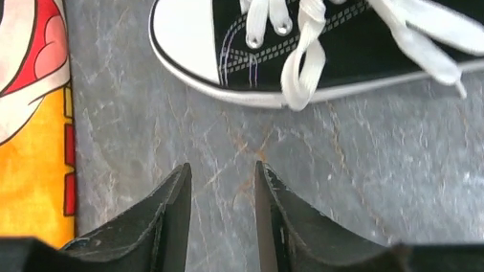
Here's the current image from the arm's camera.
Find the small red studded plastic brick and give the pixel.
This image doesn't seem to have a small red studded plastic brick in it.

At which pixel can you see the toe cap, and how far away, in m?
(188, 19), 0.219 m

